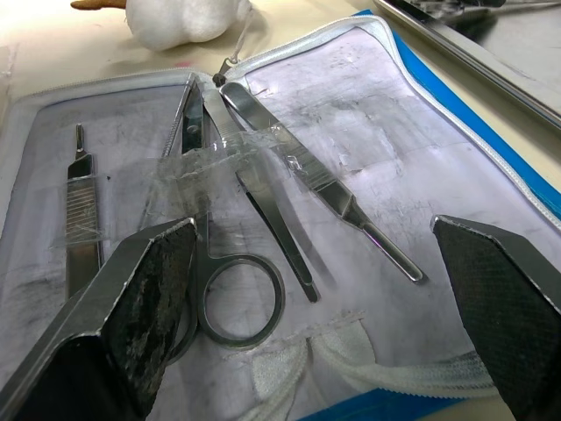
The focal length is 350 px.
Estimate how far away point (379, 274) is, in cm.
9.3
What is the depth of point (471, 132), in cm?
12.2
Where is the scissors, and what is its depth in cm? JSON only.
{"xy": [207, 267], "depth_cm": 9.8}
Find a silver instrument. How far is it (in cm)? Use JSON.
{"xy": [339, 199], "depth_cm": 11.0}
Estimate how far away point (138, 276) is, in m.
0.07
